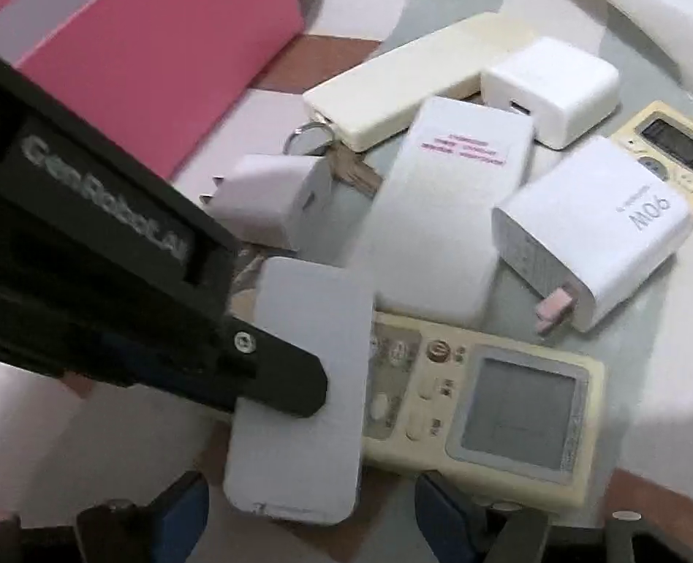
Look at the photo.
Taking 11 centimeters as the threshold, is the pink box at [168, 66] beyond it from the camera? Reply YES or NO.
YES

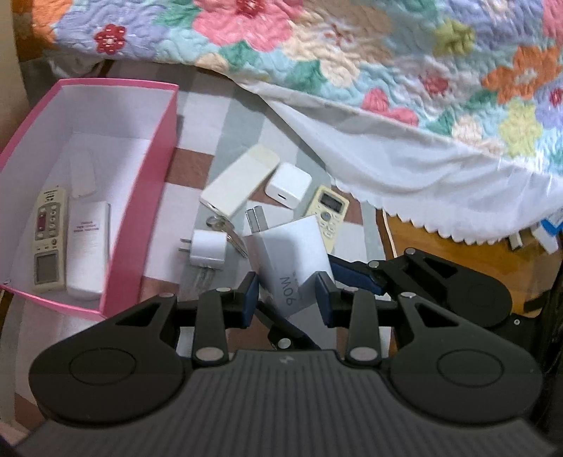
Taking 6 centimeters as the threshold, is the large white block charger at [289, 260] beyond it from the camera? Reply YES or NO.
YES

